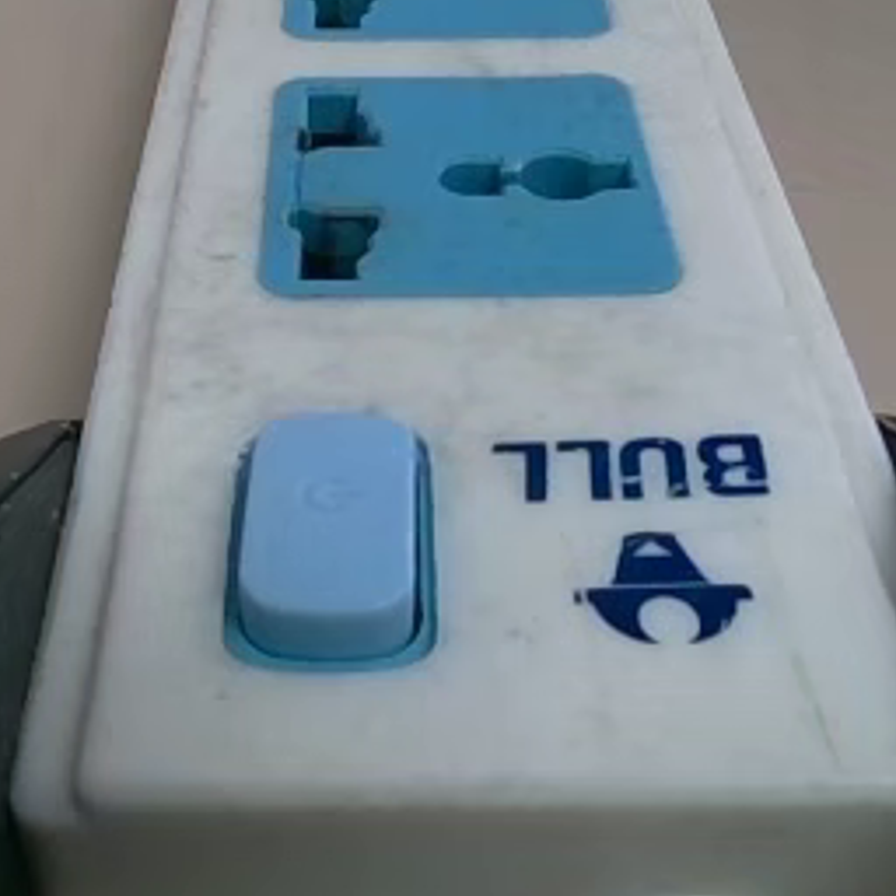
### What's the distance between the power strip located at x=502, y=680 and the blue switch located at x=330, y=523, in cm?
1.4 centimeters.

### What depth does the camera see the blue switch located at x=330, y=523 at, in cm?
8.5 centimeters.

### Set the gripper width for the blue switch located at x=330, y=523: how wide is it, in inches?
0.4 inches.

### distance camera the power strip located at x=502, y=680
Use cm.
8.0 centimeters.

